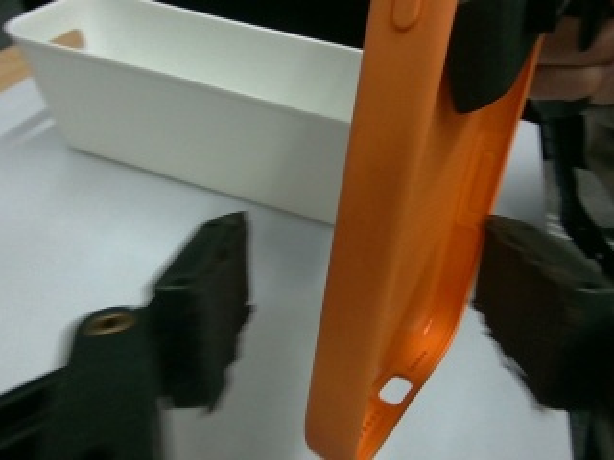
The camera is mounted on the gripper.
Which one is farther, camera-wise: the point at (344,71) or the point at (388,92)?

the point at (344,71)

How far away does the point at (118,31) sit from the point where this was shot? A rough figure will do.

approx. 35 centimetres

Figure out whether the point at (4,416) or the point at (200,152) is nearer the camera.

the point at (4,416)

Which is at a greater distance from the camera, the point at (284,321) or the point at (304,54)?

the point at (304,54)

